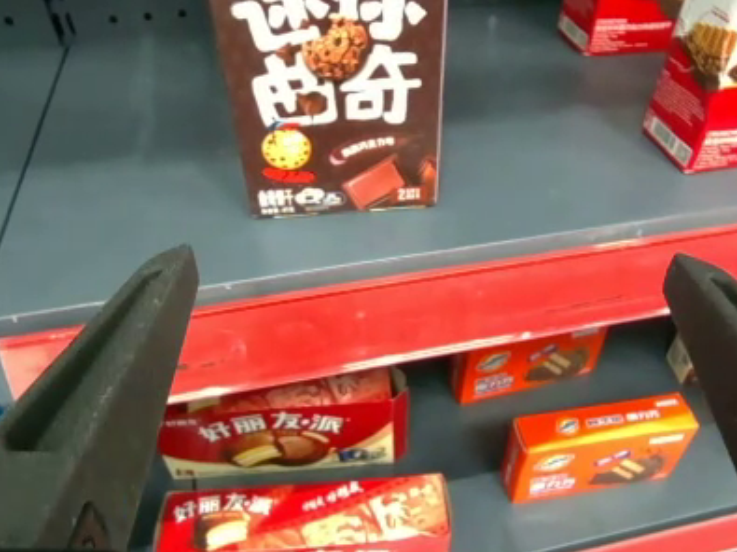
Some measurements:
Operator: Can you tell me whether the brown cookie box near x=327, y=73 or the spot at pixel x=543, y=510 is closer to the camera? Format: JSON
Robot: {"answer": "brown cookie box near x=327, y=73"}
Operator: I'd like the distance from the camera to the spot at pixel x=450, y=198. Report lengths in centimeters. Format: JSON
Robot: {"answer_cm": 30.3}
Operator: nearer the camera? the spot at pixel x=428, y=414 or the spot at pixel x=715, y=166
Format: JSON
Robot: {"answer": "spot at pixel x=715, y=166"}
